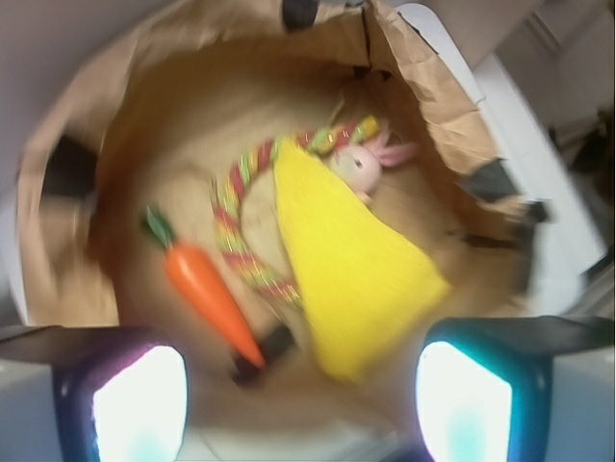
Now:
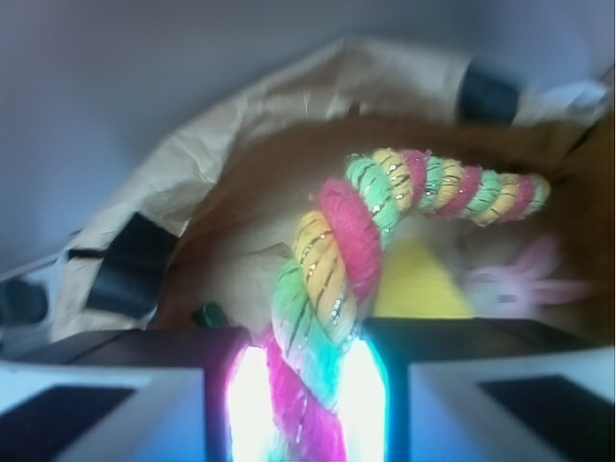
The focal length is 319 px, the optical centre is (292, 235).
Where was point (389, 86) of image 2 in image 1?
[236, 14]
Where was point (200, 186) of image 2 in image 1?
[109, 110]
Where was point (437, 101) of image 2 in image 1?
[270, 19]
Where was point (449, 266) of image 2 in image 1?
[322, 154]
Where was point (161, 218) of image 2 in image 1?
[83, 139]
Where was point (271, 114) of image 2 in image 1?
[155, 47]
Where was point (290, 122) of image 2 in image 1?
[170, 54]
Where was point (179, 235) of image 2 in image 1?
[100, 154]
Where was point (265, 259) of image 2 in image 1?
[181, 183]
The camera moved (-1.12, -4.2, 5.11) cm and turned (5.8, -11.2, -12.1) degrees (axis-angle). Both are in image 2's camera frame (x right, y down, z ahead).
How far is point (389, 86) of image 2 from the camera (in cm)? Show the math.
In image 1: (236, 14)
Lens distortion: too large to triangulate
Estimated depth ≈ 12.1 cm
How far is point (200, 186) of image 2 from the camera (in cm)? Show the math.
In image 1: (109, 110)
Lens distortion: too large to triangulate
Estimated depth ≈ 12.1 cm
